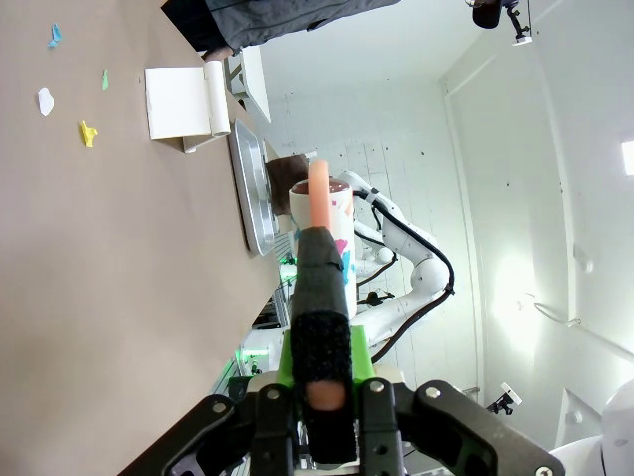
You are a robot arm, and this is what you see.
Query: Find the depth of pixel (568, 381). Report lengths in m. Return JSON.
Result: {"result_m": 2.21}
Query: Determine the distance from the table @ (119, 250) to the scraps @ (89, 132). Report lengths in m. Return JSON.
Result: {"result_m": 0.12}
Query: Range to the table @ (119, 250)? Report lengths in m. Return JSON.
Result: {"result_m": 0.32}
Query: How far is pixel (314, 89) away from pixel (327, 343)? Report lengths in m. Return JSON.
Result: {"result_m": 4.46}
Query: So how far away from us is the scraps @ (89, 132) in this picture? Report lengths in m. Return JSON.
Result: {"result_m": 0.29}
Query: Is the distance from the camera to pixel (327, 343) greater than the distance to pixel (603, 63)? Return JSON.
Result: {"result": false}
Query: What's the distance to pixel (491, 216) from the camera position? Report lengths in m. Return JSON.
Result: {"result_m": 3.43}
